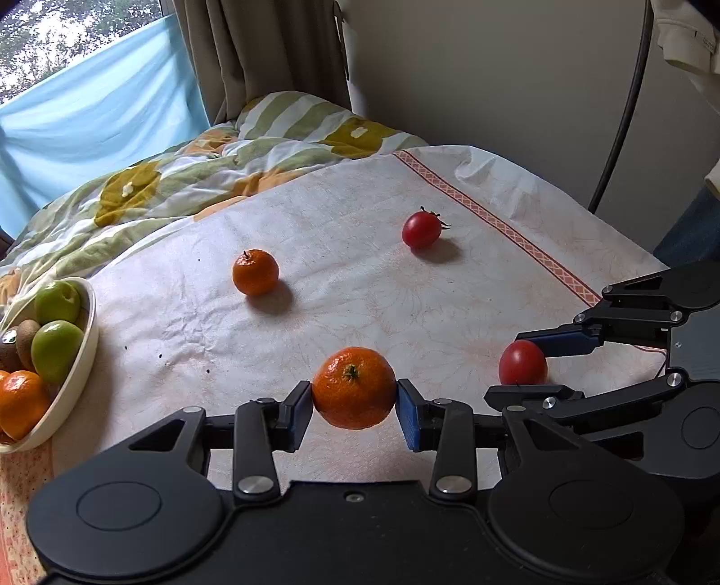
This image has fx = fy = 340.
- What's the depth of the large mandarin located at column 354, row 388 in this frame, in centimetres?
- Approx. 13.4 cm.
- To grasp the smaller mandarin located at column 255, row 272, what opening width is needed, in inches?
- Approx. 1.5 in.
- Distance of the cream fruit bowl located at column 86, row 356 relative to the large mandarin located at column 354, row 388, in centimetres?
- Approx. 22.3 cm.
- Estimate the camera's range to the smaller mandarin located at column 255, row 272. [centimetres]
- Approx. 24.4 cm.
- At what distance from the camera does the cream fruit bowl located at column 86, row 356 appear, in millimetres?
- Approx. 200 mm.
